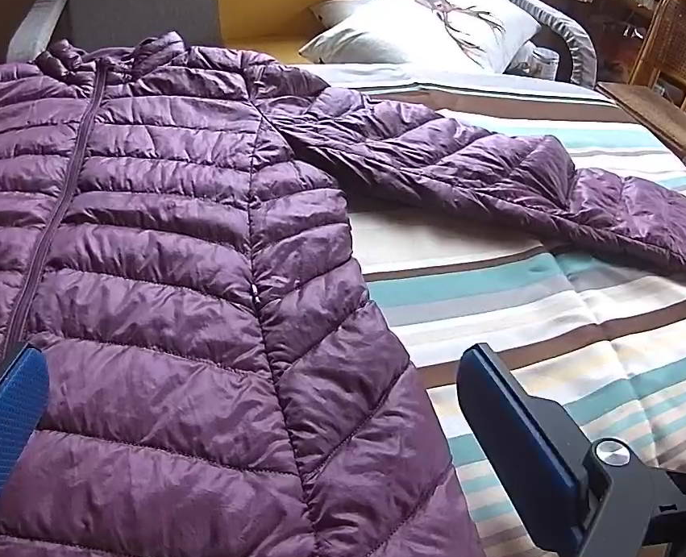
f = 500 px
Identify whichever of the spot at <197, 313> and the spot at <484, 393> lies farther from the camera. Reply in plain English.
The spot at <197, 313> is further away.
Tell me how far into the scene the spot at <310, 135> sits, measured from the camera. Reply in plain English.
That's 36.7 cm.
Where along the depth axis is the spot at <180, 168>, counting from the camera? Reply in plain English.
About 32.2 cm.
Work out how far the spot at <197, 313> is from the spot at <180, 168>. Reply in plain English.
The distance is about 13.5 cm.
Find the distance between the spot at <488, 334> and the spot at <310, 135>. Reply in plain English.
My estimate is 19.9 cm.
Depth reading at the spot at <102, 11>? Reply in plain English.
About 90.3 cm from the camera.
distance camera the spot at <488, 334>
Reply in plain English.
Around 28.0 cm.
